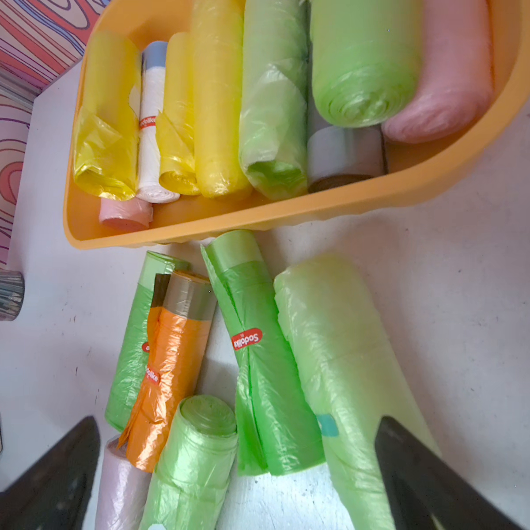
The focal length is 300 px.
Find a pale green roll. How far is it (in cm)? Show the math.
Pixel: (364, 34)
Opposite edges: (313, 63), (421, 63)
Size in pixels = 421 − 313 = 108 px
True size ≈ 4.7 cm
Distance from the camera = focal length × true size ÷ size in pixels = 300 × 4.7 ÷ 108 = 13.1 cm
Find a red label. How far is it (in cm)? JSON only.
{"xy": [249, 337], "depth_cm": 19.4}
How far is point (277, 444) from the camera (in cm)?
17.3
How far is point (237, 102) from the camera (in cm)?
22.8
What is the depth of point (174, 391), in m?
0.238
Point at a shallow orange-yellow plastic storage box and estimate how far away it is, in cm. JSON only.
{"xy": [429, 166], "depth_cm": 11.7}
